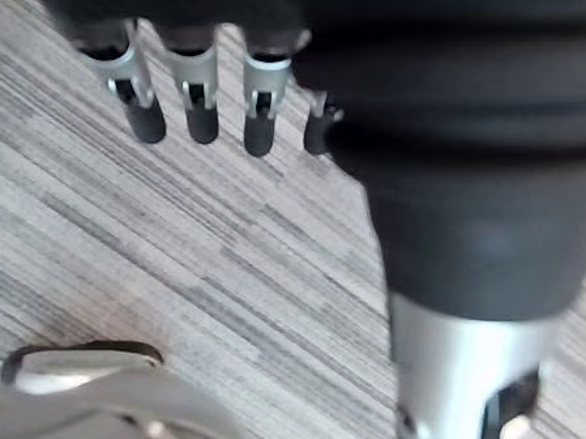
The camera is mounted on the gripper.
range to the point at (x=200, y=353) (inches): 22
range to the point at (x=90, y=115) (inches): 22
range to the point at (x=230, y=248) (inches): 23
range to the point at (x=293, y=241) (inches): 25
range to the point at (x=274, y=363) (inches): 23
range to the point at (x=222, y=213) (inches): 24
